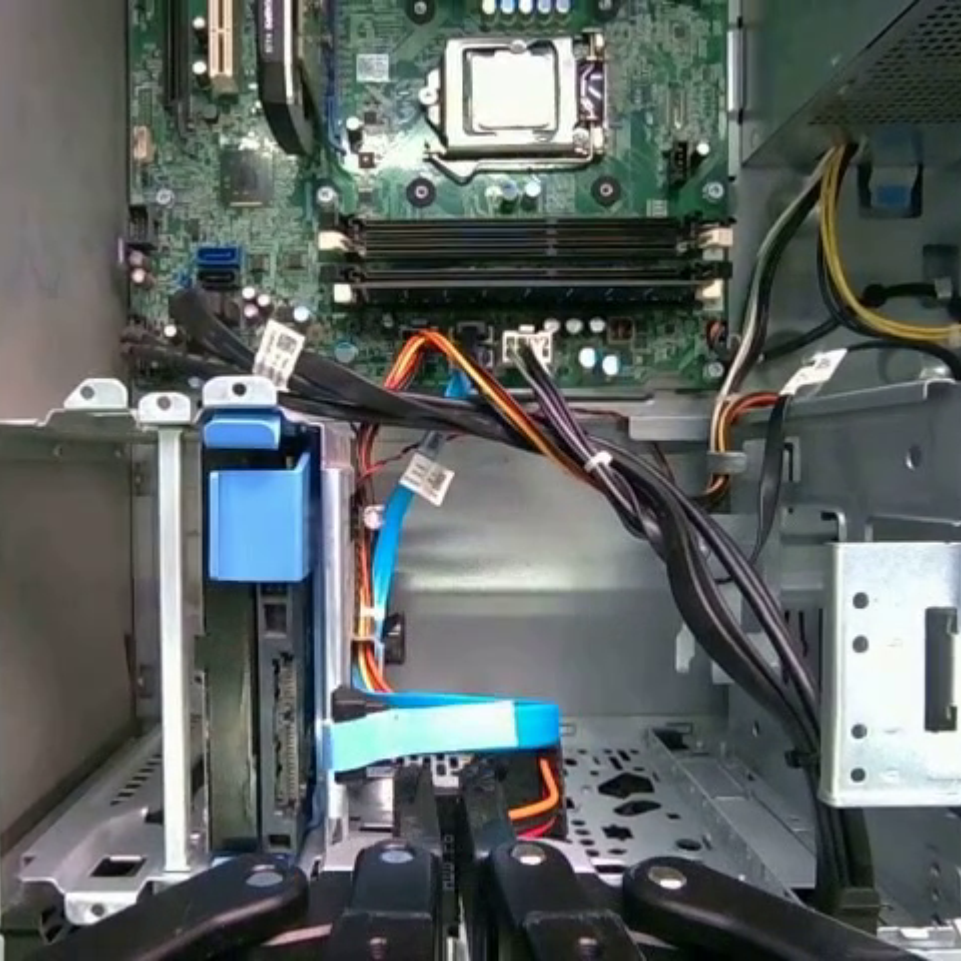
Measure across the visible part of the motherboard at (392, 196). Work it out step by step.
Real size ≈ 24.3 cm
Opposite edges: (131, 196), (727, 196)
Size in the image = 727 - 131 = 596 px
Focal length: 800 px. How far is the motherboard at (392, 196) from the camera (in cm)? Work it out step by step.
Distance from the camera = focal length · real size / size in the image = 800 · 24.3 / 596 = 32.6 cm
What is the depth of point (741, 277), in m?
0.327
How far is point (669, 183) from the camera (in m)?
0.319
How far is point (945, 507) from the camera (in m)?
0.189
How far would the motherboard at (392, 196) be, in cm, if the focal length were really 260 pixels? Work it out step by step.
Distance from the camera = focal length · real size / size in the image = 260 · 24.3 / 596 = 10.6 cm
